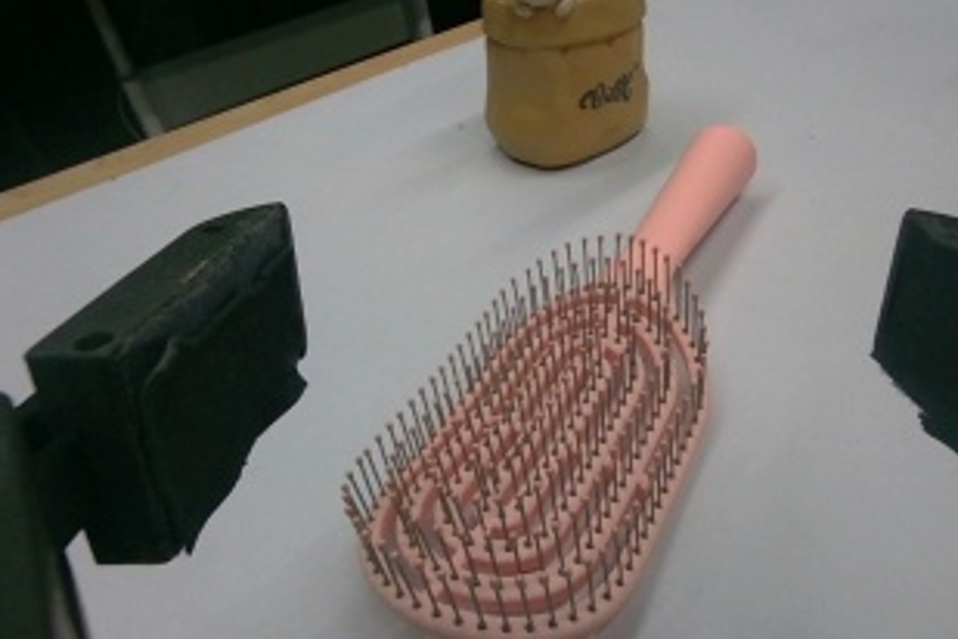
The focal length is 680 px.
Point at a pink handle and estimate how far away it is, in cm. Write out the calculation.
Pixel: (717, 165)
Edges: (672, 174), (719, 209)
Apparent span = √((719 − 672)² + (209 − 174)²) = 59 px
Real span ≈ 2.3 cm
Distance from the camera = focal length × real span ÷ apparent span = 680 × 2.3 ÷ 59 = 26.5 cm
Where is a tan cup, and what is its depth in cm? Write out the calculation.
Pixel: (565, 72)
Edges: (488, 65), (643, 65)
Apparent span = 643 − 488 = 155 px
Real span ≈ 7.5 cm
Distance from the camera = focal length × real span ÷ apparent span = 680 × 7.5 ÷ 155 = 32.9 cm
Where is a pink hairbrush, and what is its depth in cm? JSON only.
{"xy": [510, 488], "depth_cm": 16.2}
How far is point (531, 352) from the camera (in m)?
0.194
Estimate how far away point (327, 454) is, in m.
0.203
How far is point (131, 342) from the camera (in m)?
0.065
